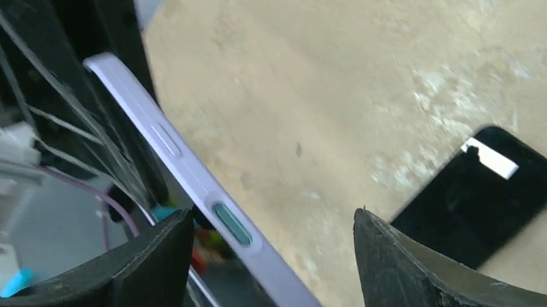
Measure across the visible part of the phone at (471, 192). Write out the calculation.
True size: about 6.8 cm
Opposite edges: (444, 166), (516, 234)
Apparent size = sqrt((516 - 444)^2 + (234 - 166)^2) = 99 px
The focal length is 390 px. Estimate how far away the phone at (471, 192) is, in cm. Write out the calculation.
Distance from the camera = focal length * true size / apparent size = 390 * 6.8 / 99 = 26.8 cm
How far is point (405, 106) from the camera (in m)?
0.34
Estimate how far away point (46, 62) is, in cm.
15.7
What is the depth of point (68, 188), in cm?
70.4
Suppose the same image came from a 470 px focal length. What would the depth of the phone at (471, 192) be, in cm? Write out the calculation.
Distance from the camera = focal length * true size / apparent size = 470 * 6.8 / 99 = 32.3 cm
